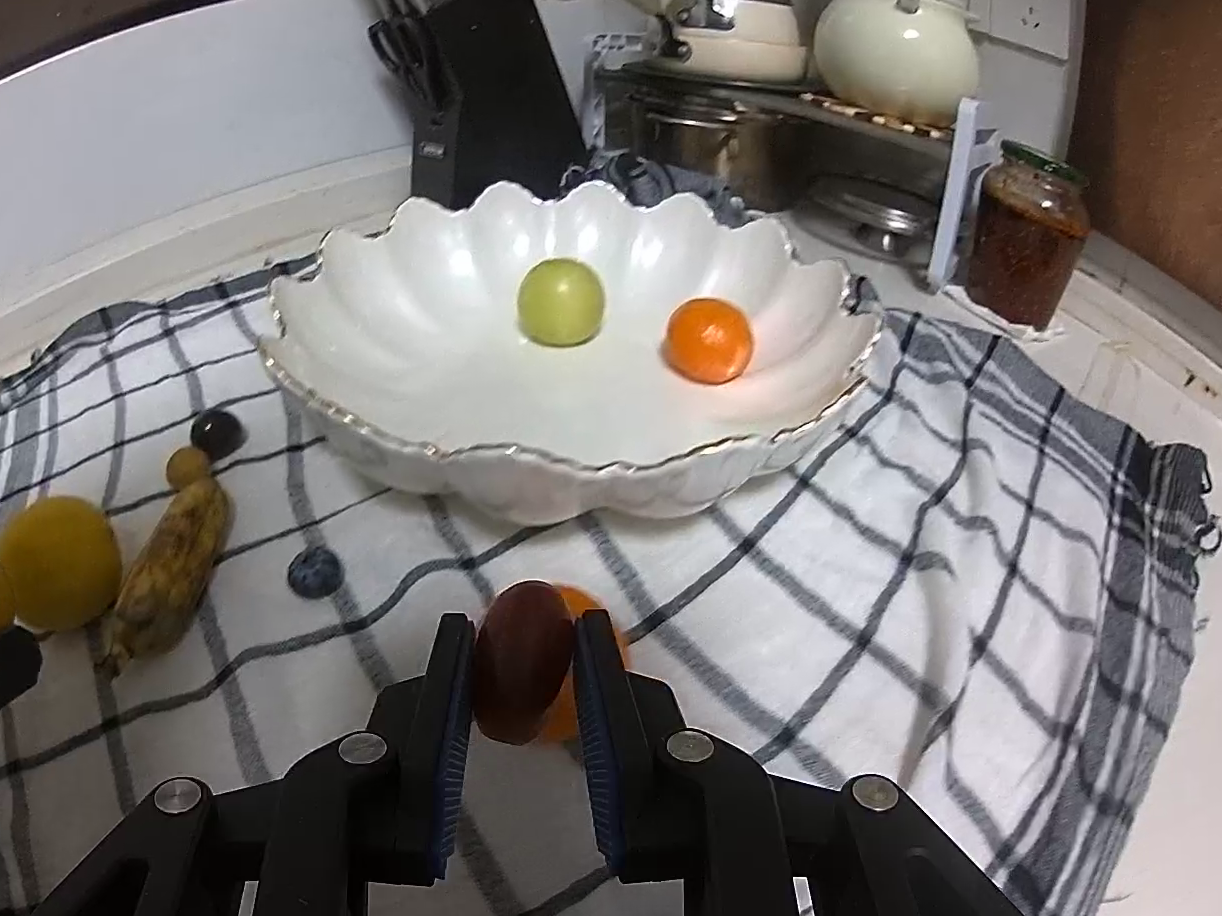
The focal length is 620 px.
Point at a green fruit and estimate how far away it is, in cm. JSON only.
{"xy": [560, 292], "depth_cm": 31.4}
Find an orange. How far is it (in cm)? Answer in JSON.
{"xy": [710, 332], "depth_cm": 28.7}
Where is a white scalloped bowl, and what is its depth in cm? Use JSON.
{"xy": [404, 355], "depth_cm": 33.0}
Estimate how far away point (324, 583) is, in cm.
22.0
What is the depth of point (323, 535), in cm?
24.5
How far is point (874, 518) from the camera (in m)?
0.238
